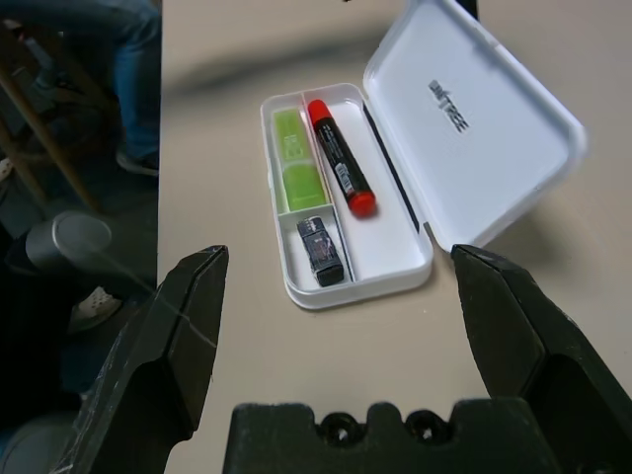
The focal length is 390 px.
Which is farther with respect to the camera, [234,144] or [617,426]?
[234,144]

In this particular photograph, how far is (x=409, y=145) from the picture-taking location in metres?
0.271

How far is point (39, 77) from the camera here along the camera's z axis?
114.6cm

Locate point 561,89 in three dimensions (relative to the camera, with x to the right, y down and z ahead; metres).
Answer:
(0.207, -0.121, 0.317)

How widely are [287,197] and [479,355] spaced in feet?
0.601

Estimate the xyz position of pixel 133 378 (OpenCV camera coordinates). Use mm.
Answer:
(-33, 27, 73)

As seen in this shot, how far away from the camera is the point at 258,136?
322mm

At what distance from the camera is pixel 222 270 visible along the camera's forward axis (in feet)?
0.374

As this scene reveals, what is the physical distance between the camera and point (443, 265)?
0.229m

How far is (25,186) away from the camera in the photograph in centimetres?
142.8

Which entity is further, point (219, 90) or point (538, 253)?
point (219, 90)

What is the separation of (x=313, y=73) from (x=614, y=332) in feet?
1.016

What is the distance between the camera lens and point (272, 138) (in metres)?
0.316

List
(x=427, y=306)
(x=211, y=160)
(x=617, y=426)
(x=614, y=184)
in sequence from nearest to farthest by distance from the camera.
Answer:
1. (x=617, y=426)
2. (x=427, y=306)
3. (x=614, y=184)
4. (x=211, y=160)

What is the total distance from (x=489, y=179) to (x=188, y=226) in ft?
0.623

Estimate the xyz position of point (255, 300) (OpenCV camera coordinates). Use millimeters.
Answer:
(-31, 37, 226)

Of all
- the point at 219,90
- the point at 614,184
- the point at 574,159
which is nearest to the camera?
the point at 574,159

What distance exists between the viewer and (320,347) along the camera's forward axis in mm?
205

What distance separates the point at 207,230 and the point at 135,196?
116.9cm

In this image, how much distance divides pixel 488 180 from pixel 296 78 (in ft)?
0.754

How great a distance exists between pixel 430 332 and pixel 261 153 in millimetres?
186

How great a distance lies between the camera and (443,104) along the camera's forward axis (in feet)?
0.828

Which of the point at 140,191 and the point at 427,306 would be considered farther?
the point at 140,191
